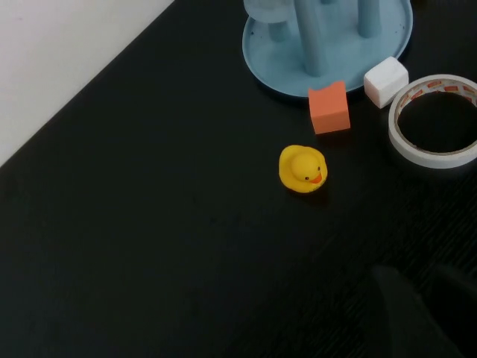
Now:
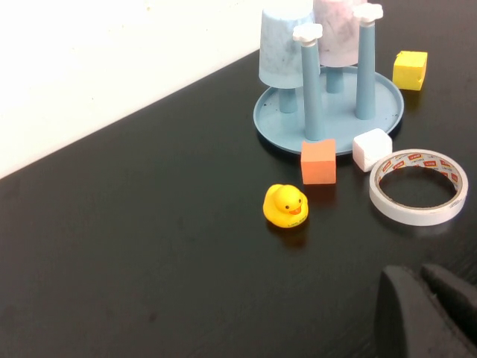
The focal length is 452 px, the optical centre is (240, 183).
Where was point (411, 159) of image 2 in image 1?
[430, 86]
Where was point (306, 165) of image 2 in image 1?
[317, 119]
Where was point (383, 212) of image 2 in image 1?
[407, 157]
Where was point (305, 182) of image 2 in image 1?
[317, 132]
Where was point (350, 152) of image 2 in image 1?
[361, 88]
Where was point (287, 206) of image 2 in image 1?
[306, 178]
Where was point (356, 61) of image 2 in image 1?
out of view
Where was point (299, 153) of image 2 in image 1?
[305, 99]
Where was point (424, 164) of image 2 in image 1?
[444, 89]
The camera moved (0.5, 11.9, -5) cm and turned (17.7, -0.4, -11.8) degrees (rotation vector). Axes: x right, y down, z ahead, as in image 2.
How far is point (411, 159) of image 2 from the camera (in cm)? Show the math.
In image 1: (430, 86)
Lens distortion: small
With the camera's turn undone = (430, 86) rotated by (-17.7, 0.4, 11.8) degrees = (434, 267)
Disparity in y = 267 - 159 = 108 px
Pixels from centre = 267 - 183 = 84 px
Depth = (focal length * move down - pixels from centre * move ahead) / disparity = (452 * 11.9 - 84 * (-5)) / 108 = (5378.8 - (-420)) / 108 = 5798.8 / 108 = 53.7 cm
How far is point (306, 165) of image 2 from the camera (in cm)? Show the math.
In image 1: (317, 119)
Lens distortion: small
With the camera's turn undone = (317, 119) rotated by (-17.7, 0.4, 11.8) degrees = (318, 277)
Disparity in y = 277 - 165 = 112 px
Pixels from centre = 277 - 183 = 94 px
Depth = (focal length * move down - pixels from centre * move ahead) / disparity = (452 * 11.9 - 94 * (-5)) / 112 = (5378.8 - (-470)) / 112 = 5848.8 / 112 = 52.2 cm
